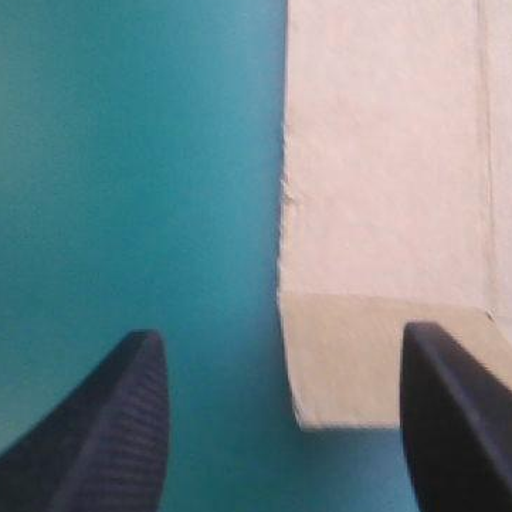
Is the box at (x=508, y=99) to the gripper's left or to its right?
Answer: right
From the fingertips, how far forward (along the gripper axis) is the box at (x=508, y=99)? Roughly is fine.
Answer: 24 cm
